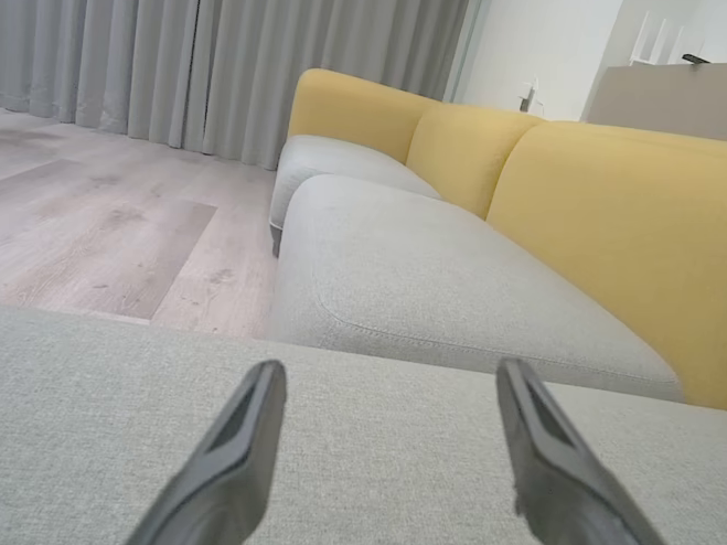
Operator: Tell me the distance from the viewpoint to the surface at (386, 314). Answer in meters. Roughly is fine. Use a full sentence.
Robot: Looking through the camera, the surface at (386, 314) is about 0.65m away.
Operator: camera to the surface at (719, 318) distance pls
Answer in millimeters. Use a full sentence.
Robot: In this image, the depth of the surface at (719, 318) is roughly 755mm.
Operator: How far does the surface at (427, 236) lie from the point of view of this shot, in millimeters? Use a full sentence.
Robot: The surface at (427, 236) has a depth from the camera of 1008mm.
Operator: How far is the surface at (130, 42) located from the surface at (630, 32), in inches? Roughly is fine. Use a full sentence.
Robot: The direct distance between the surface at (130, 42) and the surface at (630, 32) works out to 110in.
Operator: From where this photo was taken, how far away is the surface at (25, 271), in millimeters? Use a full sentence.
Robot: The depth of the surface at (25, 271) is 1313mm.
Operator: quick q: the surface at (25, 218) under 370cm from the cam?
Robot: yes
